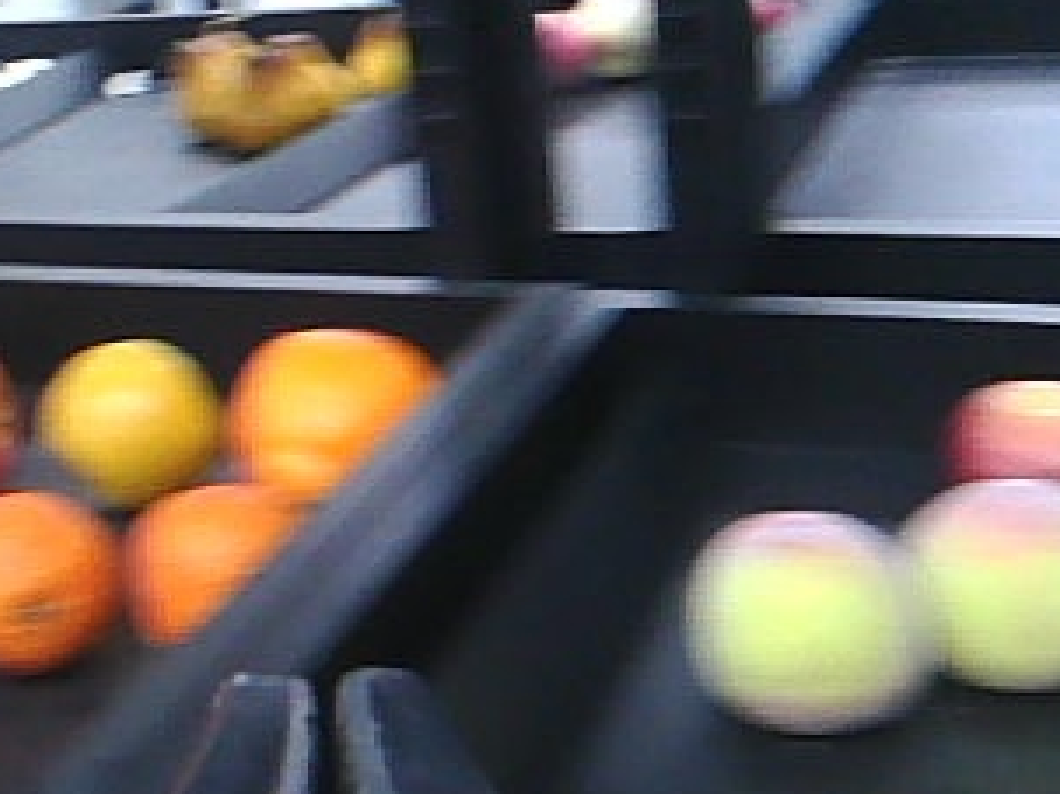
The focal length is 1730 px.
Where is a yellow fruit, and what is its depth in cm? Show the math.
Pixel: (127, 410)
Edges: (77, 474), (191, 361)
Span in pixels = √((191 − 77)² + (474 − 361)²) = 161 px
True span ≈ 7.9 cm
Depth = focal length × true span ÷ span in pixels = 1730 × 7.9 ÷ 161 = 84.9 cm
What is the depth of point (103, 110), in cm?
182.4
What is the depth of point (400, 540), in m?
0.65
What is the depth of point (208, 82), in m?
1.58
